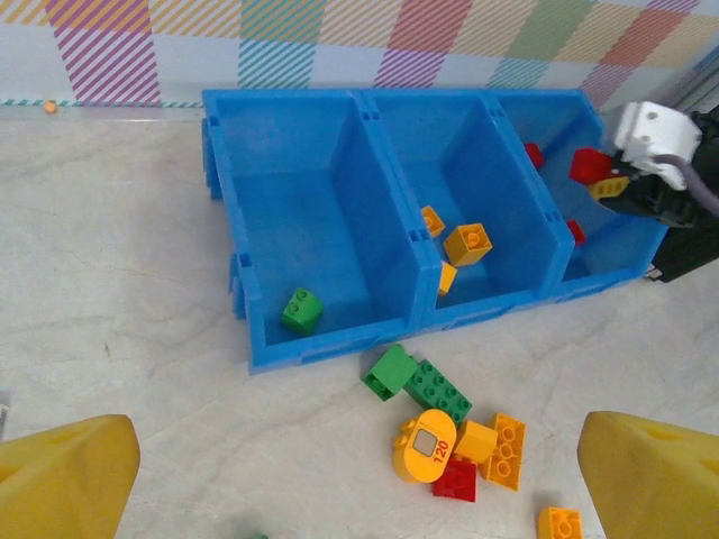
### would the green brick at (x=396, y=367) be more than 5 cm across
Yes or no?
No.

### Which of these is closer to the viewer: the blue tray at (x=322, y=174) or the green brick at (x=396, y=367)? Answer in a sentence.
The blue tray at (x=322, y=174) and the green brick at (x=396, y=367) differ in depth, and the closer of them is the green brick.

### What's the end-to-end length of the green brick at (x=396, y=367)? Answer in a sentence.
A ruler laid along the green brick at (x=396, y=367) would read about 4.6 cm.

